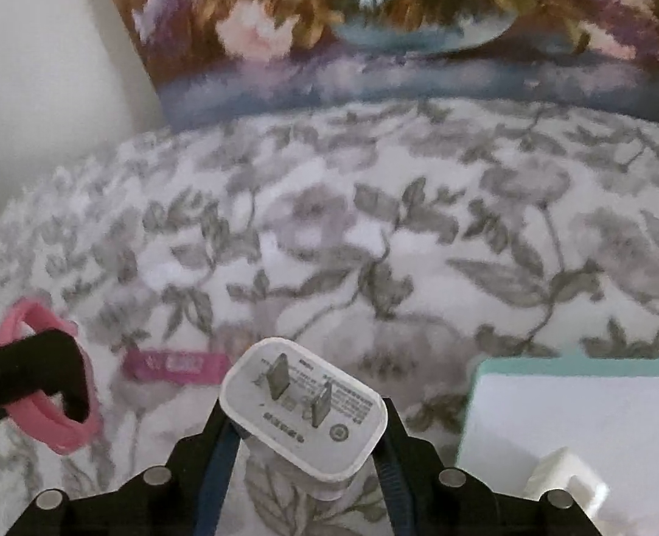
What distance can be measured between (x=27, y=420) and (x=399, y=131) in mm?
316

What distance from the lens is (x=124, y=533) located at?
51mm

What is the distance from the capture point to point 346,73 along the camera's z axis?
1.087 ft

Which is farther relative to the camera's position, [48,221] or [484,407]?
[48,221]

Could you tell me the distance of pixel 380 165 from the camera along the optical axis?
280 millimetres

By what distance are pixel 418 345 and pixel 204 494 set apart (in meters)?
0.139

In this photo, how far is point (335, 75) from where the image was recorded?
33.6 cm

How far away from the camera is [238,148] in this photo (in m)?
0.352

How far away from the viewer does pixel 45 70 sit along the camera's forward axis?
0.424m

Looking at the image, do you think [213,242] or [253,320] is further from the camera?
[213,242]

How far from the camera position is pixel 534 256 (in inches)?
7.89

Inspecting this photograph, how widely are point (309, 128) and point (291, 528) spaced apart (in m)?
0.320

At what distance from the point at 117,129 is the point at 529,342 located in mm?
622

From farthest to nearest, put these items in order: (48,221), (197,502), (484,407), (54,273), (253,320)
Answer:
(48,221)
(54,273)
(253,320)
(484,407)
(197,502)

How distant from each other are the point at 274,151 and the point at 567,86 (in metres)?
0.288

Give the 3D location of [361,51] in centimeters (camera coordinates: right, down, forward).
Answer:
(3.3, -20.6, 31.2)

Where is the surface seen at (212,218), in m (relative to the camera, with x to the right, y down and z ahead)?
(-0.095, -0.042, 0.294)

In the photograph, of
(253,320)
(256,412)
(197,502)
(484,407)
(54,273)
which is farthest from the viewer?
(54,273)

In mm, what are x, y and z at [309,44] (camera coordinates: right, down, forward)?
(-15, -218, 317)

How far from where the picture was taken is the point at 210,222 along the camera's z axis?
0.293 meters

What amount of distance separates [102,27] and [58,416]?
526 millimetres

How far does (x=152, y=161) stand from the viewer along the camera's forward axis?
0.400 m

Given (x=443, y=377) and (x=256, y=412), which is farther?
(x=443, y=377)
